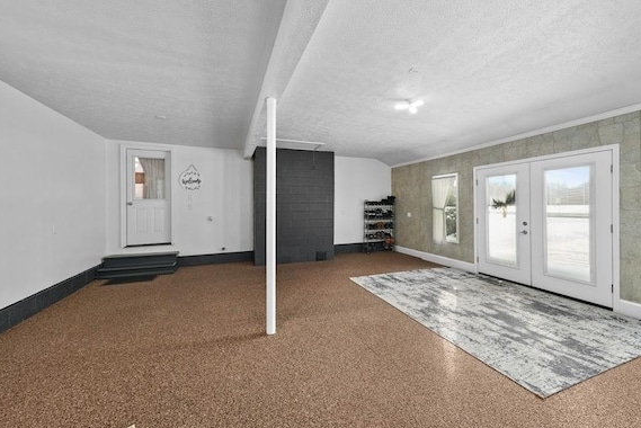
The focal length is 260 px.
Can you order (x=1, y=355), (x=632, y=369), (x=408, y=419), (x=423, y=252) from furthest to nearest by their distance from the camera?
1. (x=423, y=252)
2. (x=1, y=355)
3. (x=632, y=369)
4. (x=408, y=419)

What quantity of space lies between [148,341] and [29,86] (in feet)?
10.3

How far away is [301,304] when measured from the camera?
11.3ft

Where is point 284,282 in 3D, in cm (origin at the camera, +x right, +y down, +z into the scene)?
(-60, 121, 454)

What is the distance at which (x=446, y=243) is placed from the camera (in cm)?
569

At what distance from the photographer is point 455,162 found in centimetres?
546

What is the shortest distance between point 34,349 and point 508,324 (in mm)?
4699

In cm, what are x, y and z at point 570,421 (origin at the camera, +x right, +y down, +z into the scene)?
(154, 127, 143)

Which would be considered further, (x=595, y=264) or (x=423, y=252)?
(x=423, y=252)

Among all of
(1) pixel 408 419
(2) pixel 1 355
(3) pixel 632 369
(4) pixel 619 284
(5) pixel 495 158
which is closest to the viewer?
(1) pixel 408 419

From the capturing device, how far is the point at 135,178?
5.90m

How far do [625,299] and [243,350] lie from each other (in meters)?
4.46

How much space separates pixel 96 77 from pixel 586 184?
6.06 meters

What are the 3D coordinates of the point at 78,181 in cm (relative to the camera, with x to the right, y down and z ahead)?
(-387, -50, 447)

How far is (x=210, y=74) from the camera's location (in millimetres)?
2799

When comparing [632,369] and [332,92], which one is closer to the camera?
[632,369]

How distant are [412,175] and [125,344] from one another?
6512mm

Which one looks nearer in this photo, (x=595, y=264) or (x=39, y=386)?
(x=39, y=386)

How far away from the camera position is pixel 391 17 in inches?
73.9

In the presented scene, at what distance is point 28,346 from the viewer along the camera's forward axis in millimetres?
2557

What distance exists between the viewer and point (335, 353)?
2264 millimetres

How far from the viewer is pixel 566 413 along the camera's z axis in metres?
1.49

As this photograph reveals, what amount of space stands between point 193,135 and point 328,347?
15.4ft
